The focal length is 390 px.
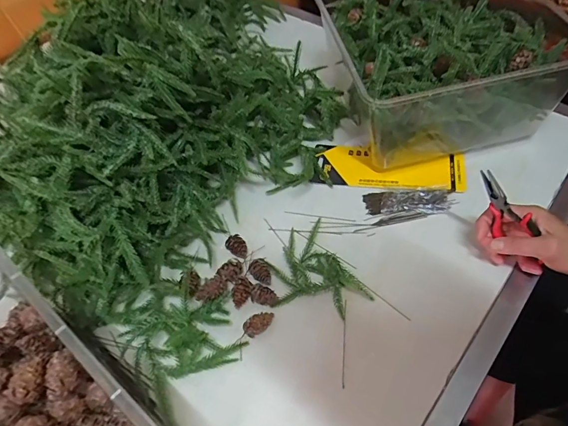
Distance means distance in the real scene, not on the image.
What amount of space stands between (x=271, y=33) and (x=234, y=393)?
71.1 centimetres

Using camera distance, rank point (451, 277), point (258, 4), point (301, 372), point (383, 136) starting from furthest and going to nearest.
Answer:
point (258, 4) → point (383, 136) → point (451, 277) → point (301, 372)

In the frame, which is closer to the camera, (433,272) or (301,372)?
(301,372)

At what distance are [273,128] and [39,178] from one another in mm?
295

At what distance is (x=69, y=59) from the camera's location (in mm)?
499

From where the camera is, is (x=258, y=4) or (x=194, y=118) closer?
(x=194, y=118)

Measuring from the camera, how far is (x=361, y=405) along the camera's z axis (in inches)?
14.88

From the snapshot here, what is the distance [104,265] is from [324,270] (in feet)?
0.82

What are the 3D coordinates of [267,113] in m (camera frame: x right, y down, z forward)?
(-0.021, -0.143, 0.580)

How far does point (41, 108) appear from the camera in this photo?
525 mm

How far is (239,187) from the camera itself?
57.9cm

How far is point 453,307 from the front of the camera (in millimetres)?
425

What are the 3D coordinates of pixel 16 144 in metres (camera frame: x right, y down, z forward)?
(-0.291, -0.073, 0.475)

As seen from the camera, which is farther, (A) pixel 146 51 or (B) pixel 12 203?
(A) pixel 146 51

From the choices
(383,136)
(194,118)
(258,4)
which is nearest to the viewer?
(383,136)

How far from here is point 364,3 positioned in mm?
591

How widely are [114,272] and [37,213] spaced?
3.84 inches

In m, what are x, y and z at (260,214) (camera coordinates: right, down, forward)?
(-0.029, 0.004, 0.545)

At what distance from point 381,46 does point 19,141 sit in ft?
1.49

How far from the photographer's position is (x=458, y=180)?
1.721 feet

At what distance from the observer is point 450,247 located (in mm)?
472

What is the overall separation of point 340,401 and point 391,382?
0.06 metres

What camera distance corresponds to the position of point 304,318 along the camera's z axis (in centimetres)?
44.1
